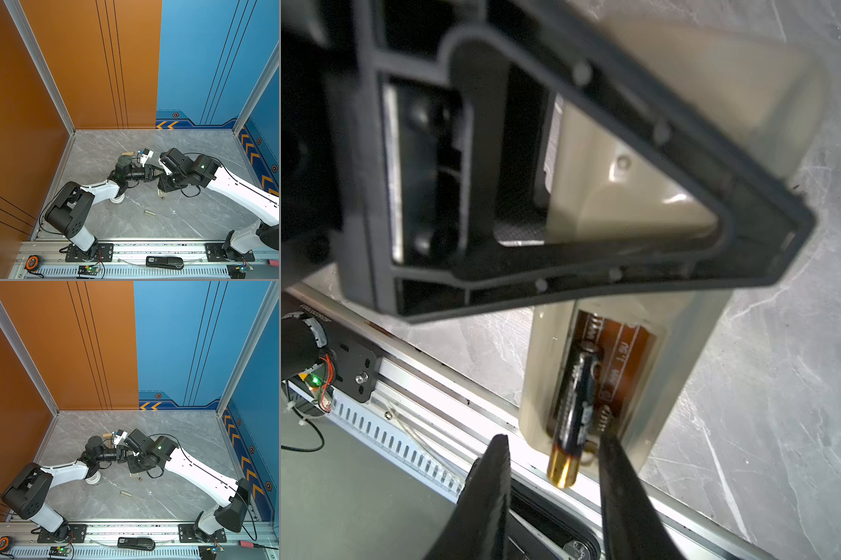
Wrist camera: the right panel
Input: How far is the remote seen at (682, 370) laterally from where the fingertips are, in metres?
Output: Close to 0.035 m to the right.
